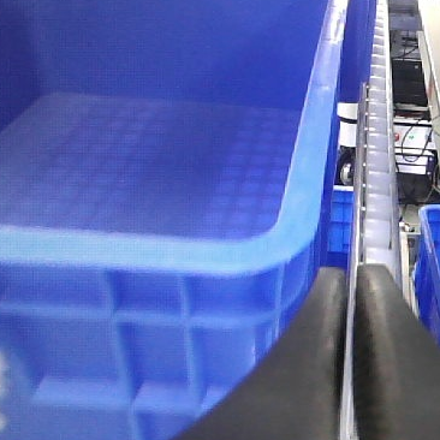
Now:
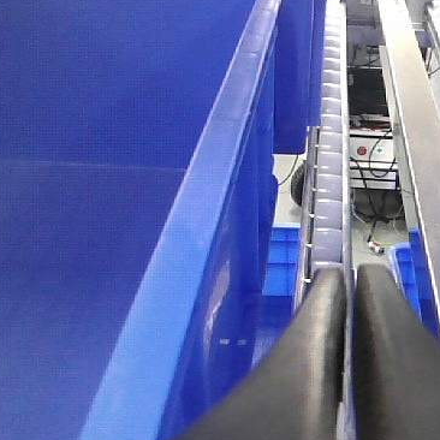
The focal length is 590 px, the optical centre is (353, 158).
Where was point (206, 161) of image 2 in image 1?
[321, 63]
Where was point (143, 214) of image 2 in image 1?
[242, 138]
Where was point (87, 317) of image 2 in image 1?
[214, 197]
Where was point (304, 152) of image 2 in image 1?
[358, 103]
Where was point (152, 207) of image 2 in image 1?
[248, 134]
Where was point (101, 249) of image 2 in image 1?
[216, 158]
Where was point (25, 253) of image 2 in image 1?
[163, 159]
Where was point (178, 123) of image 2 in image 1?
[266, 73]
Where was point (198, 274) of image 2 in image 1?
[330, 106]
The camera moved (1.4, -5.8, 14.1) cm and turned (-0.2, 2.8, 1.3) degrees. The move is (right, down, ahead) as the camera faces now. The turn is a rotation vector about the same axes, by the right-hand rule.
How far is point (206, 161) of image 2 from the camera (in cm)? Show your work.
Same point in image 1: (321, 63)
Lens distortion: small
Without the rotation = (321, 63) rotated by (0.2, -2.8, -1.3) degrees = (290, 62)
Shift in y = 62 − 161 = -99 px
Pixels from centre = 62 − 158 = -96 px
Depth = (focal length × move down − pixels from centre × move ahead) ÷ shift = (590 × (-5.8) − (-96) × 14.1) ÷ (-99) = (-3422 − (-1353.6)) ÷ (-99) = -2068.4 ÷ (-99) = 20.9 cm
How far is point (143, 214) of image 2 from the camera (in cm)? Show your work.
Same point in image 1: (242, 138)
Lens distortion: small
Without the rotation = (242, 138) rotated by (0.2, -2.8, -1.3) degrees = (211, 139)
Shift in y = 139 − 214 = -75 px
Pixels from centre = 139 − 158 = -19 px
Depth = (focal length × move down − pixels from centre × move ahead) ÷ shift = (590 × (-5.8) − (-19) × 14.1) ÷ (-75) = (-3422 − (-267.9)) ÷ (-75) = -3154.1 ÷ (-75) = 42.1 cm
